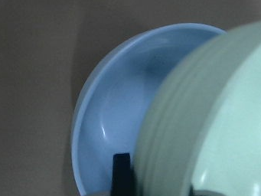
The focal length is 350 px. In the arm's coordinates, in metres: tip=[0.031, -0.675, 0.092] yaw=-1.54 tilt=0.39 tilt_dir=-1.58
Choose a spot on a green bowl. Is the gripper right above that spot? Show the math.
Green bowl: at (256, 124)
Spot straight below the gripper: (96, 125)
Error right in the picture ≈ 0.088 m
Error up in the picture ≈ 0.002 m
Picture right, in the arm's axes = (cos(yaw), sin(yaw)) = (cos(-1.54), sin(-1.54)) = (0.031, -1.000)
Picture up, in the arm's axes = (-sin(yaw), cos(yaw)) = (1.000, 0.031)
Move = error right · picture right + error up · picture up = 0.088 · (0.031, -1.000) + 0.002 · (1.000, 0.031) = (0.005, -0.088) m
Goal = tip + move = (0.031, -0.675) + (0.005, -0.088) = (0.036, -0.763) m
Distance to move = √(0.005² + (-0.088)²) = 0.088 m
Lined up (within 0.02 m)? 0.088 ≥ 0.02, so no
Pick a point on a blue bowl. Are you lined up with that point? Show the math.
Blue bowl: at (118, 124)
Spot straight below the gripper: (96, 125)
Error right in the picture ≈ 0.019 m
Error up in the picture ≈ -0.005 m
Picture right, in the arm's axes = (cos(yaw), sin(yaw)) = (cos(-1.54), sin(-1.54)) = (0.031, -1.000)
Picture up, in the arm's axes = (-sin(yaw), cos(yaw)) = (1.000, 0.031)
Move = error right · picture right + error up · picture up = 0.019 · (0.031, -1.000) + (-0.005) · (1.000, 0.031) = (-0.004, -0.019) m
Goal = tip + move = (0.031, -0.675) + (-0.004, -0.019) = (0.027, -0.694) m
Distance to move = √((-0.004)² + (-0.019)²) = 0.019 m
Lined up (within 0.02 m)? 0.019 < 0.02, so yes
